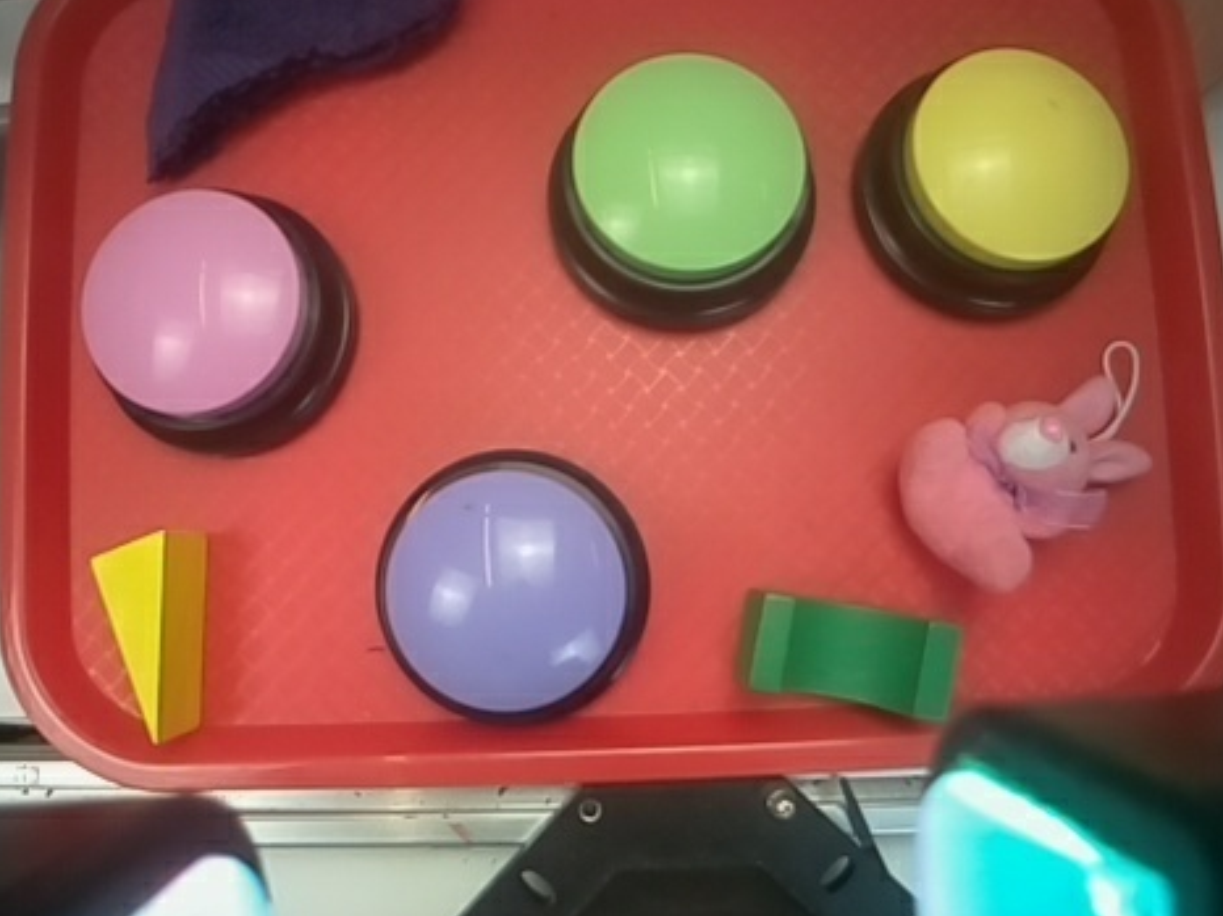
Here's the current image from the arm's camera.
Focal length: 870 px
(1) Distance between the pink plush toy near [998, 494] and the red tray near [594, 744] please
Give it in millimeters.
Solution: 147
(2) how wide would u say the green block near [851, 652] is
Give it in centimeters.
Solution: 3
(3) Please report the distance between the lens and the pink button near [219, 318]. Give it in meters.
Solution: 0.26
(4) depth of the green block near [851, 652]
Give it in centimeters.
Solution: 27
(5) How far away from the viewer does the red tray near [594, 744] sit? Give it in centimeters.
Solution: 27
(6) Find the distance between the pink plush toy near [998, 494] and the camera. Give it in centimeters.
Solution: 26
